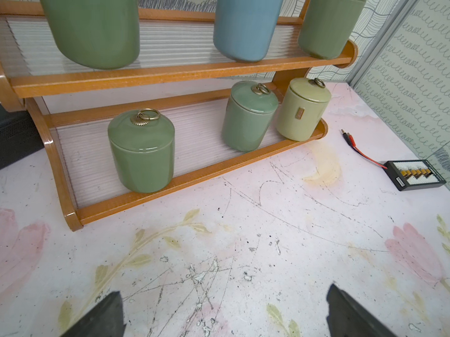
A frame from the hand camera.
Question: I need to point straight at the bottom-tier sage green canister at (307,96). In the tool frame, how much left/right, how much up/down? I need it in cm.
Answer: Right 14.1 cm, up 4.8 cm

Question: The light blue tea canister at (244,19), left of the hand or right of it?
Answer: Right

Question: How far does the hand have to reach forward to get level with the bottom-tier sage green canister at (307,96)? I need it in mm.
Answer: Approx. 331 mm

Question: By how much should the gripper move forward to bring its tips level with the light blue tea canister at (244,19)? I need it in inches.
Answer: Approx. 8.7 in

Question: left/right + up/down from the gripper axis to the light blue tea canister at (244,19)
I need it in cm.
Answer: Right 2.0 cm, up 13.4 cm

